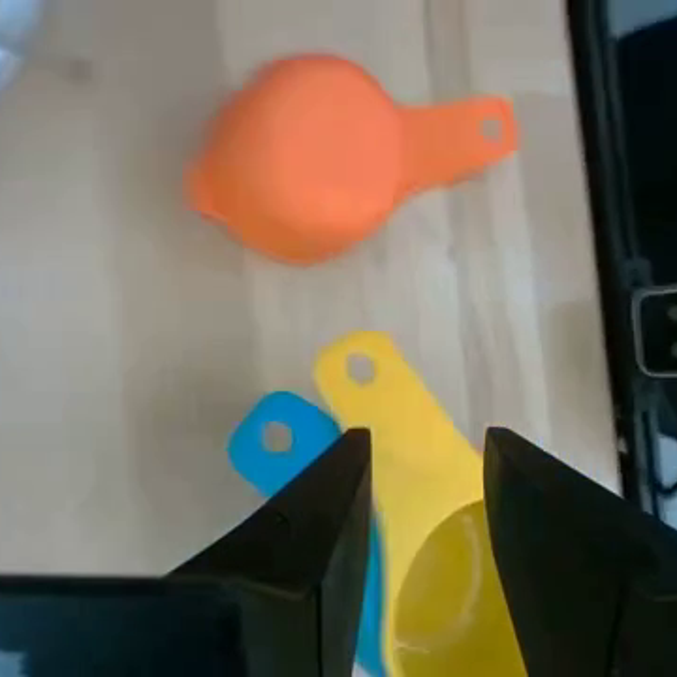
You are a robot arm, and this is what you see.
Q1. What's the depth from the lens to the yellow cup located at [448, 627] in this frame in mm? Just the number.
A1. 230

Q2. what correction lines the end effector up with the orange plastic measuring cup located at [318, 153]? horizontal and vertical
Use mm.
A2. 27 to the left / 47 up

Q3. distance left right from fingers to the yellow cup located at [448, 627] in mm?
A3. 20 to the right

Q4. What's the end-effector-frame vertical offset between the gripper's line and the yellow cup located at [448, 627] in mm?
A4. 123 down

